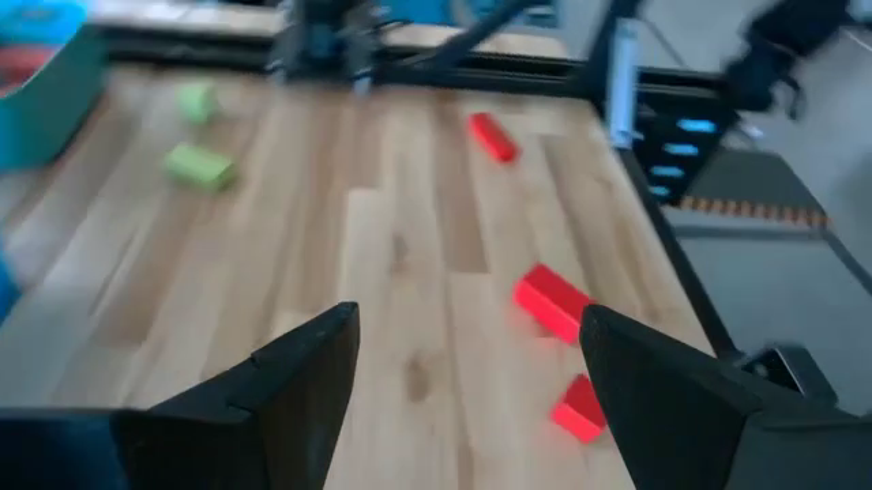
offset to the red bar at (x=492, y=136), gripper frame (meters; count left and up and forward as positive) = -0.050, +0.004, +0.427
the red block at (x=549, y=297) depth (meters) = 0.350
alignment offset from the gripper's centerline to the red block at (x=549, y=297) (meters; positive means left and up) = -0.077, -0.100
